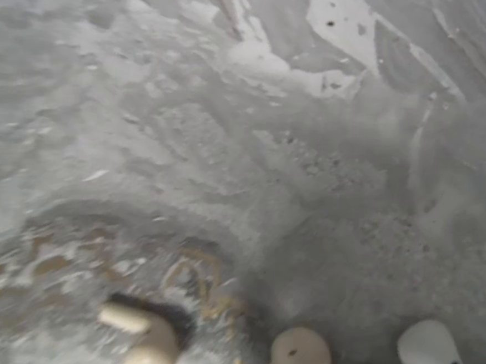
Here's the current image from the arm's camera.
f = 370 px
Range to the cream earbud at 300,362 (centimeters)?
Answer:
12 cm
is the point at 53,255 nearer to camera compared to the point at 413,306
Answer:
no
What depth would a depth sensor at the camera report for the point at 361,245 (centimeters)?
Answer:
12 cm
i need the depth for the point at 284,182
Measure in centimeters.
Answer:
13 cm
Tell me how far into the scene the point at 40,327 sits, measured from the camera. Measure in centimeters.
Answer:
14 cm
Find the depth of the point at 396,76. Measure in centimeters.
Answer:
12 cm
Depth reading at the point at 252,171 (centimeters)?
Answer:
13 cm
